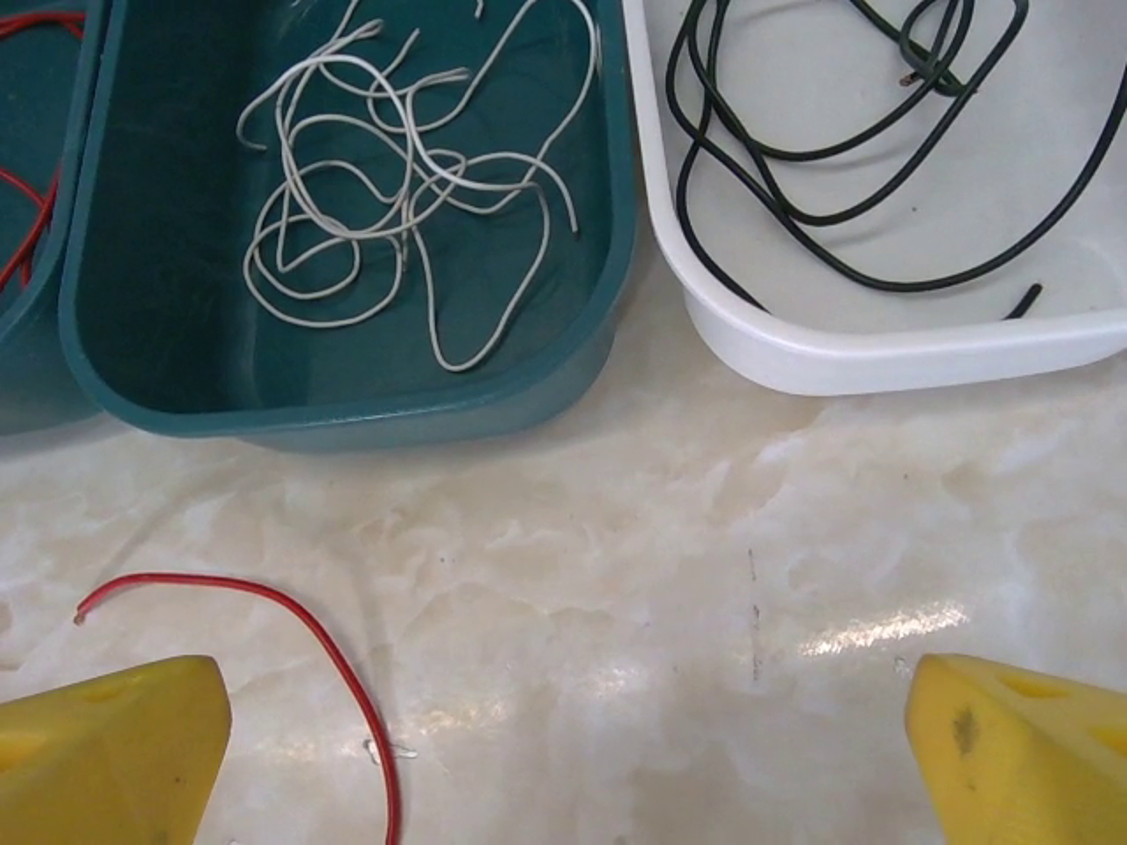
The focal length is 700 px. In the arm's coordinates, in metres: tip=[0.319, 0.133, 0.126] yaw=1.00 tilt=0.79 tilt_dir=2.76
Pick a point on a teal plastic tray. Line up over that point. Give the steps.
Teal plastic tray: at (169, 342)
Spot straight below the gripper: (639, 673)
Error right in the picture ≈ -0.146 m
Error up in the picture ≈ 0.103 m
Picture right, in the arm's axes = (cos(yaw), sin(yaw)) = (cos(1.00), sin(1.00)) = (0.540, 0.841)
Picture up, in the arm's axes = (-sin(yaw), cos(yaw)) = (-0.841, 0.540)
Move = error right * picture right + error up * picture up = -0.146 * (0.540, 0.841) + 0.103 * (-0.841, 0.540) = (-0.165, -0.067) m
Goal = tip + move = (0.319, 0.133) + (-0.165, -0.067) = (0.154, 0.066) m
Distance to move = sqrt((-0.165)^2 + (-0.067)^2) = 0.178 m
Lined up already (within 0.02 m)? 0.178 >= 0.02, so no
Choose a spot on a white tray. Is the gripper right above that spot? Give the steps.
White tray: at (1015, 150)
Spot straight below the gripper: (639, 673)
Error right in the picture ≈ 0.132 m
Error up in the picture ≈ 0.166 m
Picture right, in the arm's axes = (cos(yaw), sin(yaw)) = (cos(1.00), sin(1.00)) = (0.540, 0.841)
Picture up, in the arm's axes = (-sin(yaw), cos(yaw)) = (-0.841, 0.540)
Move = error right * picture right + error up * picture up = 0.132 * (0.540, 0.841) + 0.166 * (-0.841, 0.540) = (-0.068, 0.201) m
Goal = tip + move = (0.319, 0.133) + (-0.068, 0.201) = (0.251, 0.334) m
Distance to move = sqrt((-0.068)^2 + 0.201^2) = 0.212 m
Lined up (within 0.02 m)? 0.212 >= 0.02, so no
